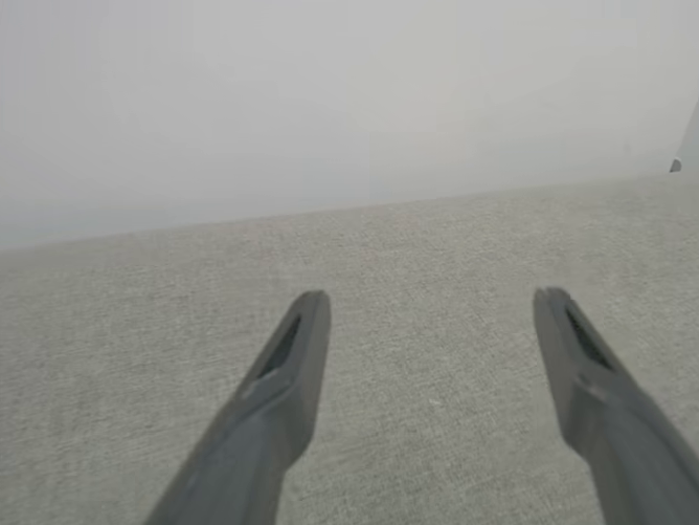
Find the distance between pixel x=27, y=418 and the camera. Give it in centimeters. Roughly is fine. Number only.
21
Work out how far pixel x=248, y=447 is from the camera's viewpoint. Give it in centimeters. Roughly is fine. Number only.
7
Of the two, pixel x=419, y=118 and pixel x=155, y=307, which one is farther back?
pixel x=419, y=118
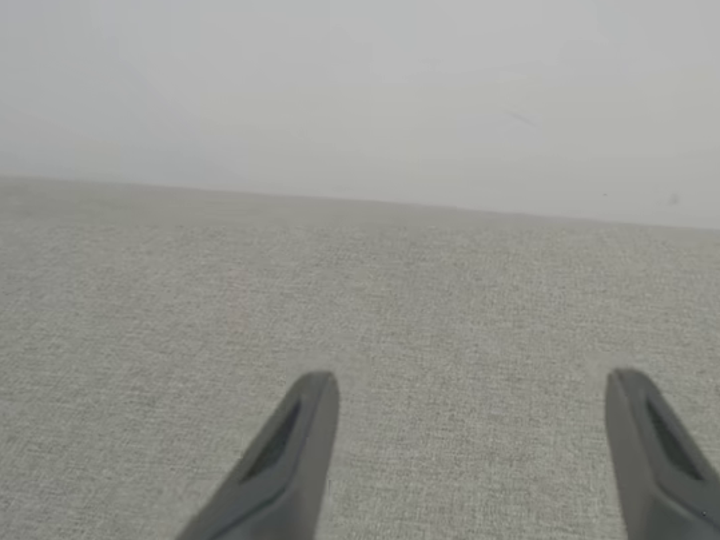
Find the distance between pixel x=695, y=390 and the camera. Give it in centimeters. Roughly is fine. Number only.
27
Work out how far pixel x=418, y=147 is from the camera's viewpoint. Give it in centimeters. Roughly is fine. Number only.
63
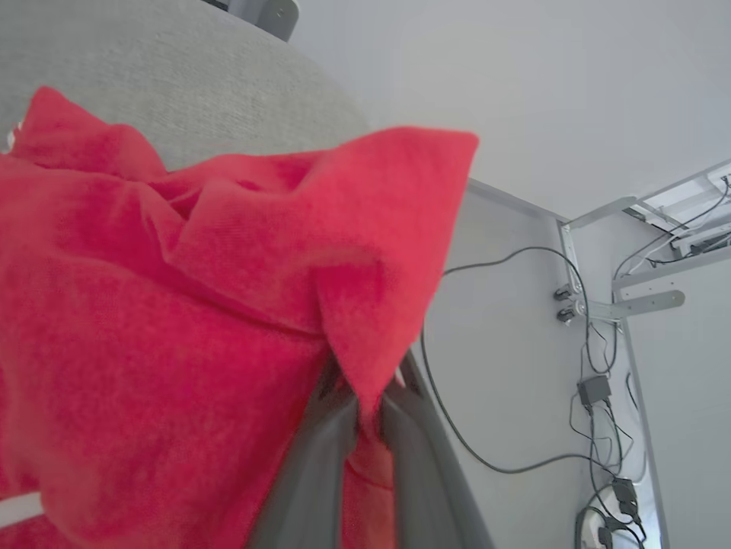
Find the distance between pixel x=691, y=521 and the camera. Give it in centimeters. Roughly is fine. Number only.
47
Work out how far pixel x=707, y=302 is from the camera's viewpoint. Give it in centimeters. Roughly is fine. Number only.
56
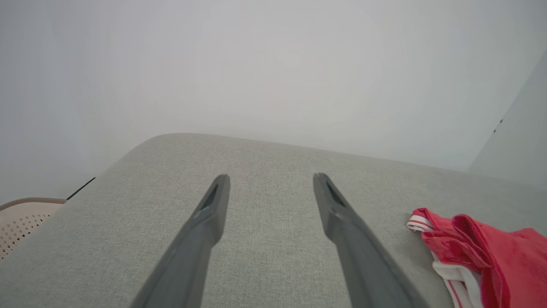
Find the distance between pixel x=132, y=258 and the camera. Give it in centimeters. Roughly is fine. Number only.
21
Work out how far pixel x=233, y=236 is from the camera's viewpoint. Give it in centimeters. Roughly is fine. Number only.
24
